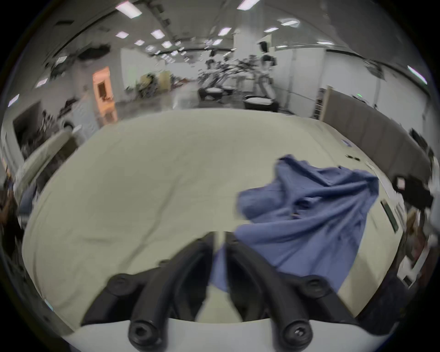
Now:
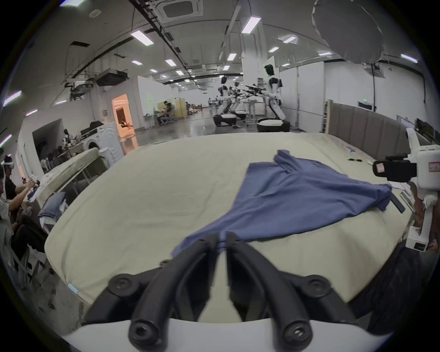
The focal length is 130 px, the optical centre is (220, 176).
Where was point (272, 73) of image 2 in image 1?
[266, 51]
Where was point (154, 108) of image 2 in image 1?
[136, 81]
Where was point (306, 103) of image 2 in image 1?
[298, 85]
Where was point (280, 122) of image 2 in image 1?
[269, 101]
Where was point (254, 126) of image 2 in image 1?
[241, 102]
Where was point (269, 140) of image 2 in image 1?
[260, 122]
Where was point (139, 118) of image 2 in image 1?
[120, 92]
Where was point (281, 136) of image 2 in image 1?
[273, 118]
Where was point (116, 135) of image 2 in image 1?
[94, 111]
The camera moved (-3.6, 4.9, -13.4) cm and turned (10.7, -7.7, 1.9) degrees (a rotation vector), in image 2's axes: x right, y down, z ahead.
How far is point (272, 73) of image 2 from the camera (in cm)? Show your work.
Same point in image 1: (266, 51)
Lens distortion: too large to triangulate
Estimated depth: about 193.5 cm
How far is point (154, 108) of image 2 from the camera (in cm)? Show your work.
Same point in image 1: (136, 81)
Lens distortion: too large to triangulate
Estimated depth: about 642.0 cm
